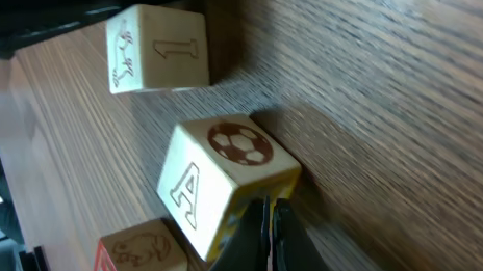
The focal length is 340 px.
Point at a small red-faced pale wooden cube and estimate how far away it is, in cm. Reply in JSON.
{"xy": [141, 252], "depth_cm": 14.9}
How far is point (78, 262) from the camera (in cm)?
26.8
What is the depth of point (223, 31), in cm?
13.1
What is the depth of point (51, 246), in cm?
32.3
